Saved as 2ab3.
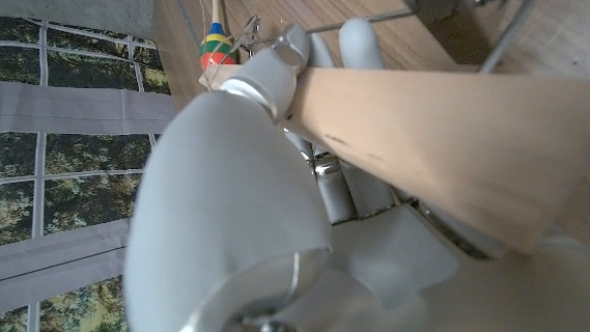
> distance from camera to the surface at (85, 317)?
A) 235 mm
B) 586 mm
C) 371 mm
C)
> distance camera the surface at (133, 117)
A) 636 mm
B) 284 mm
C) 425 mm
A)
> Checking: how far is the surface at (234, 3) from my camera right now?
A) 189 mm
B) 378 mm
B)
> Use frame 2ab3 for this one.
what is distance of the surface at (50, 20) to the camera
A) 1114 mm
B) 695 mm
B)
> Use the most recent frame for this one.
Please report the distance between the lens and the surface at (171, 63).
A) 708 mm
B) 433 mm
A)
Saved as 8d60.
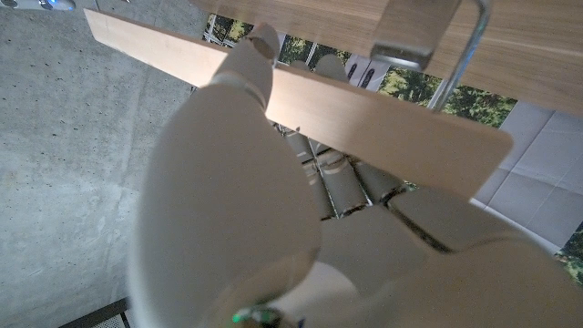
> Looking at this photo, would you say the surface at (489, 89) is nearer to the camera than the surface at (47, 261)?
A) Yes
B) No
A)
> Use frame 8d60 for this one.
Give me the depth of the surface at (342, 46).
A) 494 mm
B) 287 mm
A)
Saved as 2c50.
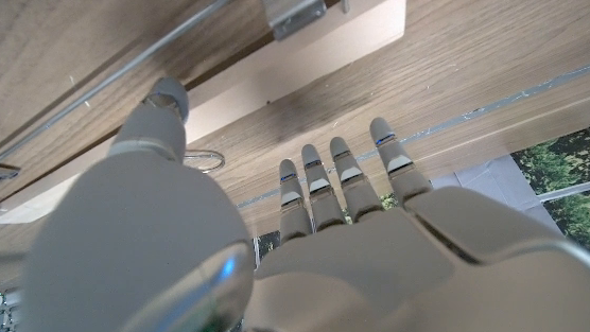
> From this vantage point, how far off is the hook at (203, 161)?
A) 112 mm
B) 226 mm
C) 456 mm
B)
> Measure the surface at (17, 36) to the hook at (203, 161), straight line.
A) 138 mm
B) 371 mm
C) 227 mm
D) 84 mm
A)
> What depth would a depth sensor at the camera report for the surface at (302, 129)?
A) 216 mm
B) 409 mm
A)
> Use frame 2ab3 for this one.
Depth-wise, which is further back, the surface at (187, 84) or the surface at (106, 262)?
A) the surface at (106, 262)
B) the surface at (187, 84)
B)
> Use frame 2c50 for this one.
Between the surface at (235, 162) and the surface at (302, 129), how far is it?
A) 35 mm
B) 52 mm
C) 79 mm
C)
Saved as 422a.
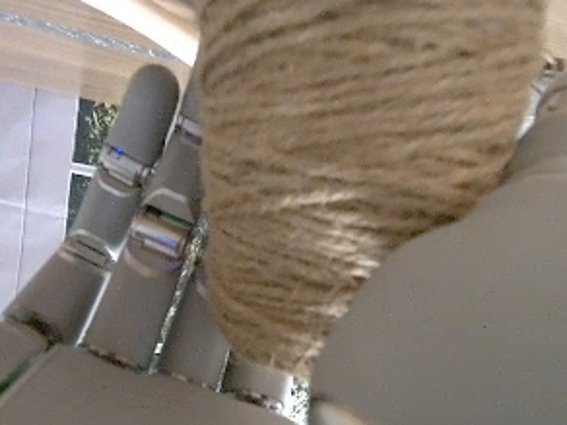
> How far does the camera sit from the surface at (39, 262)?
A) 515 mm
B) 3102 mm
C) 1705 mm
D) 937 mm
A)
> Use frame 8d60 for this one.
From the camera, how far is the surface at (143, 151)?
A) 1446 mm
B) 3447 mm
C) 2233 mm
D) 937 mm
D)
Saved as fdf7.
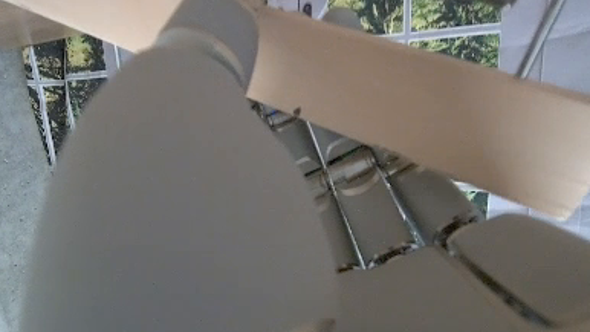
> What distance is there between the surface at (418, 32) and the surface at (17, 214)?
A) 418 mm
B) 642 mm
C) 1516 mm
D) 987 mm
D)
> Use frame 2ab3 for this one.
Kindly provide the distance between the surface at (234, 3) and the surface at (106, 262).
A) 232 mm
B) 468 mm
B)
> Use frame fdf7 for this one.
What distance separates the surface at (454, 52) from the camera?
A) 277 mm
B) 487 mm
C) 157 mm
B)
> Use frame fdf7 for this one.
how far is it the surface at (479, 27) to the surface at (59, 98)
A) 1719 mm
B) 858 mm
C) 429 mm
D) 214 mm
B)
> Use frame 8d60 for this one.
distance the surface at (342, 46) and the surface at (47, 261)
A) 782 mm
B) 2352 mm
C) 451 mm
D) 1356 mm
D)
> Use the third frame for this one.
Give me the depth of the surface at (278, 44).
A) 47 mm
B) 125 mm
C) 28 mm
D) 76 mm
B)
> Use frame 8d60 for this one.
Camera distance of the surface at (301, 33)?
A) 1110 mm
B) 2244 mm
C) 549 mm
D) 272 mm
C)
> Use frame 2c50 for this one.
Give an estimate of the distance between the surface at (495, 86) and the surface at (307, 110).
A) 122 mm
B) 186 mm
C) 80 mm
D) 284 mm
B)
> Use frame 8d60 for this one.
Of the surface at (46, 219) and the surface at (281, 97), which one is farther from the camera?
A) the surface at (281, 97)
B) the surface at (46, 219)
B)
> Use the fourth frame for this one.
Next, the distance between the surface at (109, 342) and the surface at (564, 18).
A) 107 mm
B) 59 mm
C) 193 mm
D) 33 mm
C)
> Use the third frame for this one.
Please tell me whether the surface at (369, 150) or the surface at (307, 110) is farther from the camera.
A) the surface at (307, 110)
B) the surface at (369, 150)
B)
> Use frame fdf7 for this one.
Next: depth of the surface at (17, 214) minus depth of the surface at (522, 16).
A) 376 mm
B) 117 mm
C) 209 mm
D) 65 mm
A)
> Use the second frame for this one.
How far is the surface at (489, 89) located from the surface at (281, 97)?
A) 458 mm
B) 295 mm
A)
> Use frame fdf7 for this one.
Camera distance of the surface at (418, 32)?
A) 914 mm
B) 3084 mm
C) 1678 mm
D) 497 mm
D)
